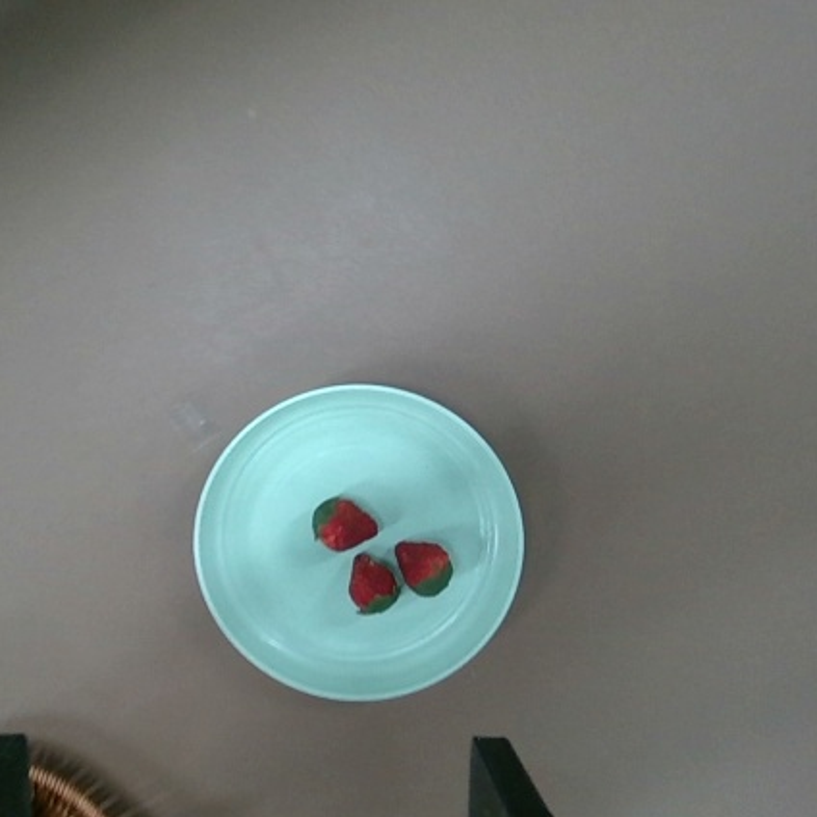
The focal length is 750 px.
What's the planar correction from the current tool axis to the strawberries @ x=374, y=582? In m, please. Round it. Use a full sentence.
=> It's 0.05 m to the right and 0.03 m down in the gripper's frame.
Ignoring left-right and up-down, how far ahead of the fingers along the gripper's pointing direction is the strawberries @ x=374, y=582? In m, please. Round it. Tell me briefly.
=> The strawberries @ x=374, y=582 are 0.28 m ahead.
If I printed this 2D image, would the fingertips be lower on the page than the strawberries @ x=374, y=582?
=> Yes.
